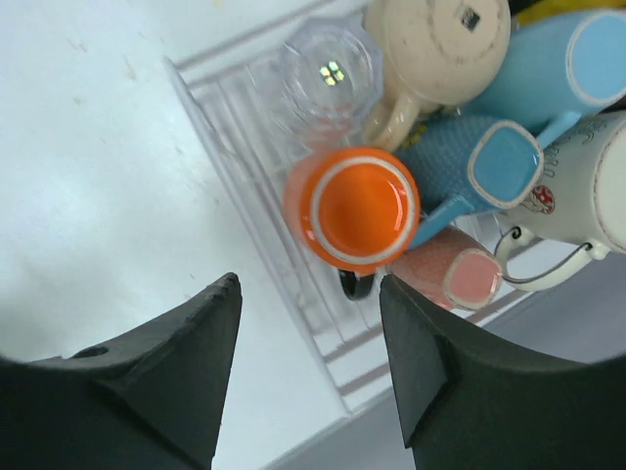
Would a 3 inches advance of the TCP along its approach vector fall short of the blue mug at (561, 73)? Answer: yep
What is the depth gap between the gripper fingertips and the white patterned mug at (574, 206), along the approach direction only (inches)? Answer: about 4.0 inches
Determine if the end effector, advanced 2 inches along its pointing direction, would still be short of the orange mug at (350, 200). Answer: yep
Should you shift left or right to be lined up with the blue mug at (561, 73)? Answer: right
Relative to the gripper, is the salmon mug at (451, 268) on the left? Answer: nope
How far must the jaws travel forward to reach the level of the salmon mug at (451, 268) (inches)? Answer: about 2.7 inches
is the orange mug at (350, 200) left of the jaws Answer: nope
